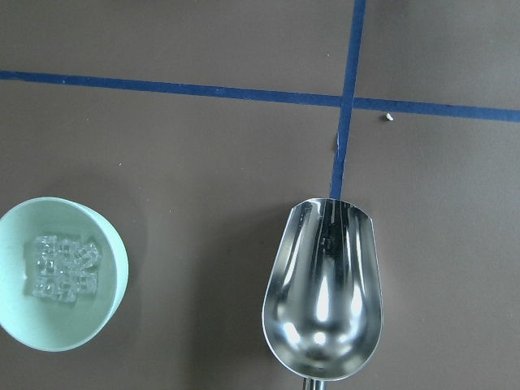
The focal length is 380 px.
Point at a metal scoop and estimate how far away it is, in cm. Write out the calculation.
Position in the image: (322, 313)
Edge pixels: (266, 294), (380, 294)
Span in pixels = 380 − 266 = 114 px
Physical span ≈ 9.6 cm
Distance from the camera = focal length × physical span / span in pixels = 380 × 9.6 / 114 = 32.0 cm
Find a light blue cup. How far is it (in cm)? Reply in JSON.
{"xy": [49, 325], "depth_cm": 36.3}
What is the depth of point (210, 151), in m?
0.363
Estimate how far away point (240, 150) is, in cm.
35.9
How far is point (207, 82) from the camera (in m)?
0.364
